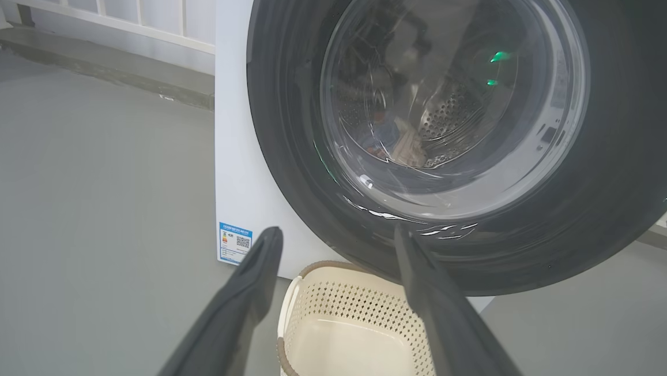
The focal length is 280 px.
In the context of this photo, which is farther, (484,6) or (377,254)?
(377,254)

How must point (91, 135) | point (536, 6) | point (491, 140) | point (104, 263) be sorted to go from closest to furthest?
point (536, 6) < point (491, 140) < point (104, 263) < point (91, 135)

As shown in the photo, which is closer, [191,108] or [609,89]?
[609,89]

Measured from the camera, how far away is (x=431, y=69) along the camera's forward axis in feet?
1.200

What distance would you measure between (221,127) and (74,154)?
0.653m

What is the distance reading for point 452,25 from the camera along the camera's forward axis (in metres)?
0.331

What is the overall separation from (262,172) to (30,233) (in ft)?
1.730

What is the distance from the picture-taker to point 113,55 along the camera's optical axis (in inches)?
43.91

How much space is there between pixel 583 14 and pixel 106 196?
0.944m

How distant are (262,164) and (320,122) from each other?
11.8 centimetres

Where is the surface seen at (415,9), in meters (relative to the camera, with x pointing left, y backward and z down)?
(-0.099, -0.331, -0.216)

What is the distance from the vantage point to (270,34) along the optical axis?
33.1cm

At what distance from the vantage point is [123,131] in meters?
0.933

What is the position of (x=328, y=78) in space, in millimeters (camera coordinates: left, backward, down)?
(6, -384, -148)

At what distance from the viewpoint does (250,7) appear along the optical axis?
34.9 cm

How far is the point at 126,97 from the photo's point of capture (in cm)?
112.1

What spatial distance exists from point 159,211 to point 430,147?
64.7 centimetres

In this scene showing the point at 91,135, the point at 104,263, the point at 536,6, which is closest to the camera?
the point at 536,6

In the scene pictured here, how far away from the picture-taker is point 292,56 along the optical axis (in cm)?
35.1

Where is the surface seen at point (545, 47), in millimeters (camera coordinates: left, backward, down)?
(-254, -318, -169)

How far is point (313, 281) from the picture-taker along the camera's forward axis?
518mm

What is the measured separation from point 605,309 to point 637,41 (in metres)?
0.820

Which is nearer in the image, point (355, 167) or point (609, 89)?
point (609, 89)
